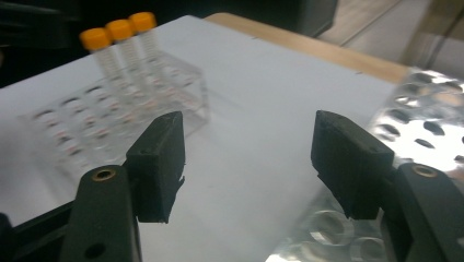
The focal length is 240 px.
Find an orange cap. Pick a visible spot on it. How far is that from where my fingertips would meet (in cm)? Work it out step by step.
Where the fingertips would meet: at (250, 144), depth ≈ 11.2 cm
Orange cap: at (94, 37), depth ≈ 20.6 cm
Ahead = object depth - fingertip depth = 20.6 - 11.2 = 9.4 cm
Right of the fingertips ≈ -12.8 cm
Down from the fingertips ≈ -8.8 cm
Straight-line distance = sqrt(ahead^2 + right^2 + down^2) = sqrt(9.4^2 + (-12.8)^2 + (-8.8)^2) = 18.2 cm
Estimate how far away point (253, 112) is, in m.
0.306
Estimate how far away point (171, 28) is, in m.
0.502
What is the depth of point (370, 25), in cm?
206.8
